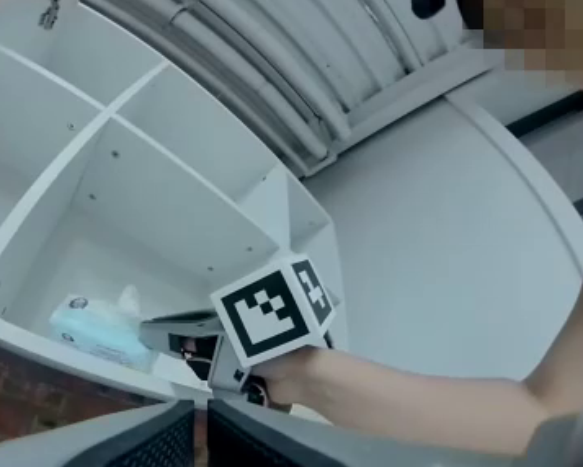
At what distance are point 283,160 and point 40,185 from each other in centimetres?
153.7

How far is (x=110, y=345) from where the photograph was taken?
19.5cm

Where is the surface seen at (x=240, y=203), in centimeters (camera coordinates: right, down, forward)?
(-15.0, -9.5, 75.1)

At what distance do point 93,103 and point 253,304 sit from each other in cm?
36.1

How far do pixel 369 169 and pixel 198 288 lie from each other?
4.084 ft

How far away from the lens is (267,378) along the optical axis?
0.19 m

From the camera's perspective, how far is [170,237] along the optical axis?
1.599ft

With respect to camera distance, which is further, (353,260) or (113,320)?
(353,260)

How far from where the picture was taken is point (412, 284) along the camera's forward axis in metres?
0.97

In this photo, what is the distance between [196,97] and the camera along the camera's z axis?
56.9 centimetres

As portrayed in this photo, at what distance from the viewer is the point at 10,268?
0.15m

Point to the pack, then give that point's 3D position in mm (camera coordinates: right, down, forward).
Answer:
(100, 333), at (-203, 106, 197)

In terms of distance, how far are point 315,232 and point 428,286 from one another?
0.48 meters

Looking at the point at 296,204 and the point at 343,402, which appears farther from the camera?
the point at 296,204

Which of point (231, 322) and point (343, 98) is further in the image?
point (343, 98)

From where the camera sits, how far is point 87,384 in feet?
1.00

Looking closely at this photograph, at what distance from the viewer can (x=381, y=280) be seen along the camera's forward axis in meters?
1.06

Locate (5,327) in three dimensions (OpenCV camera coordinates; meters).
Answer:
(-0.217, 0.065, 0.097)
